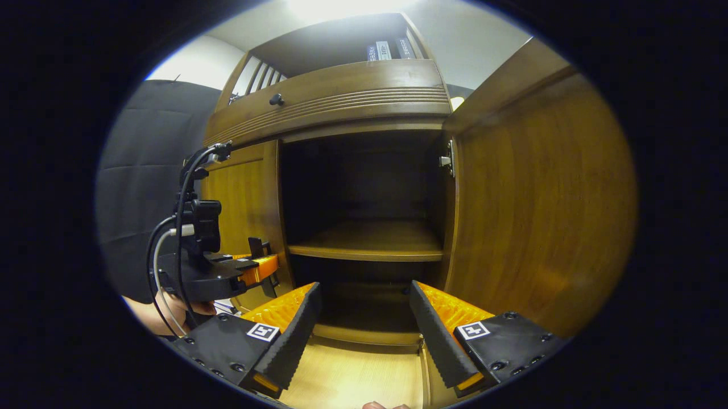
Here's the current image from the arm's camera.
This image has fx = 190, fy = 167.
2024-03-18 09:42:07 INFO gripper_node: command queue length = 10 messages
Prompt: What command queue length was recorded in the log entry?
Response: 10 messages

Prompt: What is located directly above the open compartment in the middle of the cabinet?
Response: A wooden drawer front with a dark knob is above the open compartment.

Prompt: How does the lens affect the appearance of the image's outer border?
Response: The fisheye lens leaves a black border surrounding a rounded view of the scene.

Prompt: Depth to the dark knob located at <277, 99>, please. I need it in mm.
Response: Approx. 241 mm.

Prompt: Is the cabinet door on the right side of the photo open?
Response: Yes, it is open.

